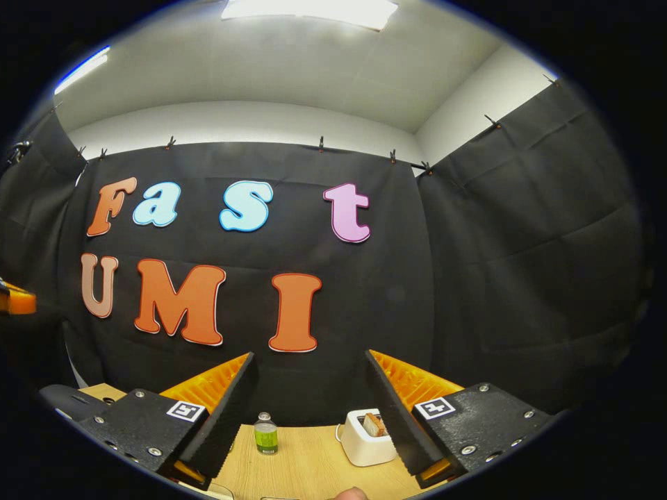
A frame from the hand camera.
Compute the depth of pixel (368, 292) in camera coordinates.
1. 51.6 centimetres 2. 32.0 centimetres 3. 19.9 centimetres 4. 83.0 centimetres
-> 4. 83.0 centimetres
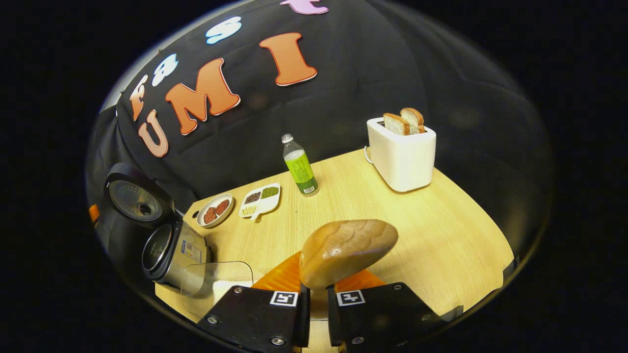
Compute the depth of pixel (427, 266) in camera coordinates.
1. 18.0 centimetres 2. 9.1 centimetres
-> 1. 18.0 centimetres
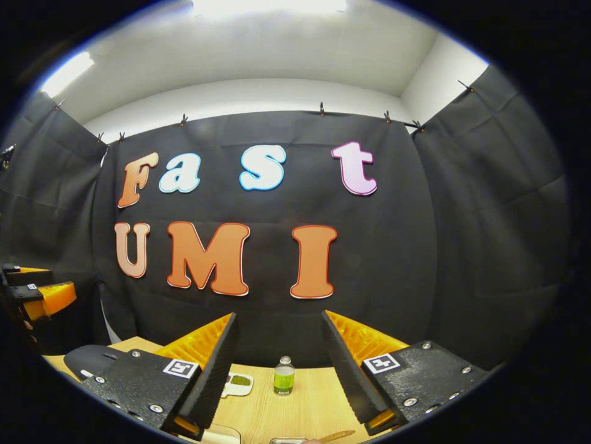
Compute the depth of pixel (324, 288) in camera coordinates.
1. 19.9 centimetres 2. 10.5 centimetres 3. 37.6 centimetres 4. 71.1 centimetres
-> 4. 71.1 centimetres
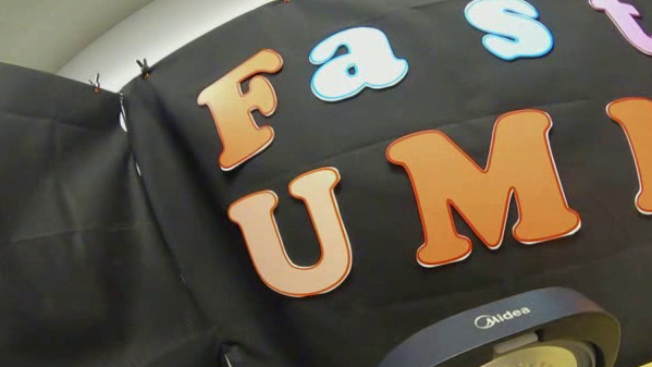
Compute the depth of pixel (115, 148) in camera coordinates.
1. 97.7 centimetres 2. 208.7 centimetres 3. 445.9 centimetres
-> 1. 97.7 centimetres
